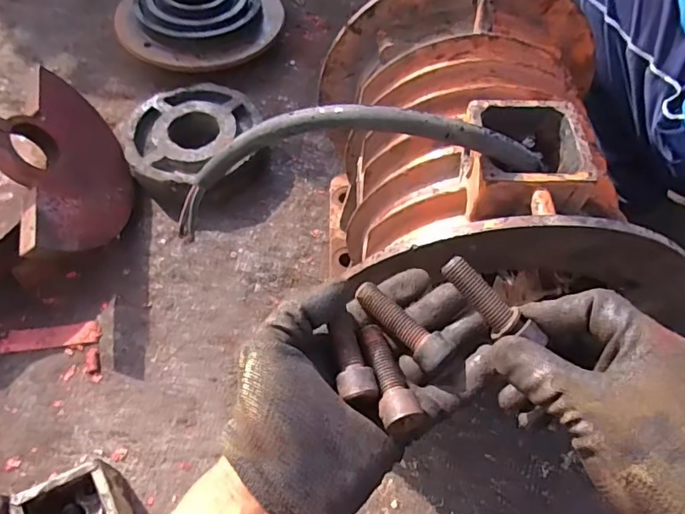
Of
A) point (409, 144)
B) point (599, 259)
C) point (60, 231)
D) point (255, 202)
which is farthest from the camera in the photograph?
point (255, 202)

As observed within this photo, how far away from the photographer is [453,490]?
0.66 metres

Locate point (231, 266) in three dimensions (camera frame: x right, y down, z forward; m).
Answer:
(-0.181, 0.016, 0.832)

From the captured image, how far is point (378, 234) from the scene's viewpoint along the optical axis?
1.765 ft

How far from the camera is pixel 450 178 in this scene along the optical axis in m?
0.52

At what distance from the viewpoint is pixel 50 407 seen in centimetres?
70.7

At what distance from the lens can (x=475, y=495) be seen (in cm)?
65.3

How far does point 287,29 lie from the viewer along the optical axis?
113.0 centimetres

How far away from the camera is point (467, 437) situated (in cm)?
68.8

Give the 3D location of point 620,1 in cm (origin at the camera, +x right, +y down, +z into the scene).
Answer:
(36.6, -33.6, 67.5)

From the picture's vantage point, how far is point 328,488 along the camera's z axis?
0.26 m

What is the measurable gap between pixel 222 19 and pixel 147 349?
67.5cm

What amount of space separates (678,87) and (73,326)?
0.90 meters

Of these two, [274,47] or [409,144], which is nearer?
[409,144]

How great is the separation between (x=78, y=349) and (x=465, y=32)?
68.2 centimetres

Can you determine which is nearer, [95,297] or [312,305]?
[312,305]

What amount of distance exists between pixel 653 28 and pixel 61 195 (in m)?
0.84

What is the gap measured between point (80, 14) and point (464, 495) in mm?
1200

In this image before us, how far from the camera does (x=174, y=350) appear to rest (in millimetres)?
755

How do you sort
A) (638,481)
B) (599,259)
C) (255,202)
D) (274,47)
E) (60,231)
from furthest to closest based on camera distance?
(274,47), (255,202), (60,231), (599,259), (638,481)

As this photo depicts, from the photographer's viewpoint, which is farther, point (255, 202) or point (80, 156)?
point (255, 202)

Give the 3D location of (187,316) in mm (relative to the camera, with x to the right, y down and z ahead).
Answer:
(-236, 91, 781)

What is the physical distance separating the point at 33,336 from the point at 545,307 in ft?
2.45
